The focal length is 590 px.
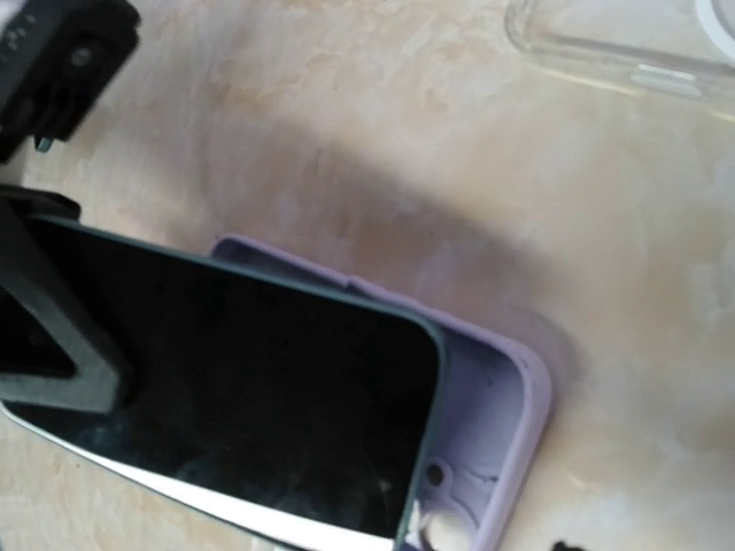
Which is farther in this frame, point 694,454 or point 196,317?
point 196,317

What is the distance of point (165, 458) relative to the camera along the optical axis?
0.515 ft

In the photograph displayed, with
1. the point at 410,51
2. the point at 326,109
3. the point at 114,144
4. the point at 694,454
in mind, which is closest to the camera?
the point at 694,454

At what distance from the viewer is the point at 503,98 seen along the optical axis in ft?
0.554

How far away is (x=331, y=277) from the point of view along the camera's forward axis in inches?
7.85

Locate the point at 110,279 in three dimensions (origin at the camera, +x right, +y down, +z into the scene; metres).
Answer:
(-0.073, 0.001, 0.164)

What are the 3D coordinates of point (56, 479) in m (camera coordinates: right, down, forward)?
(-0.197, 0.131, 0.341)

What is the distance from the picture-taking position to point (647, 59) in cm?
14.0

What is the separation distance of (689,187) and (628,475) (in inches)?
2.78

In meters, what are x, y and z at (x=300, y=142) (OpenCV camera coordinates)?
(-0.024, -0.053, 0.228)

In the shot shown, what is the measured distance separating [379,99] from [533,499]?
140 millimetres

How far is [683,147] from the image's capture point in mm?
131

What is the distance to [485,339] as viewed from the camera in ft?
0.510

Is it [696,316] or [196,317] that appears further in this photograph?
[196,317]

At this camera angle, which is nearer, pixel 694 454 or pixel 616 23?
pixel 694 454

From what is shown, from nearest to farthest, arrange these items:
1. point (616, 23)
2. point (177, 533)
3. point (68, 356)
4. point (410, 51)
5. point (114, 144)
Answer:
point (616, 23) → point (68, 356) → point (410, 51) → point (177, 533) → point (114, 144)

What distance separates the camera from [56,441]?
0.560 ft

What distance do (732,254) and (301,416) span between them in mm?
110

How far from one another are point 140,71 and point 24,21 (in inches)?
8.00

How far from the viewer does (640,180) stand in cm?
13.8

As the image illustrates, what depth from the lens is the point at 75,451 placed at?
0.554 feet

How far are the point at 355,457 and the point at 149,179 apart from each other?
0.751 feet

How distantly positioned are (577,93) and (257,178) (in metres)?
0.137
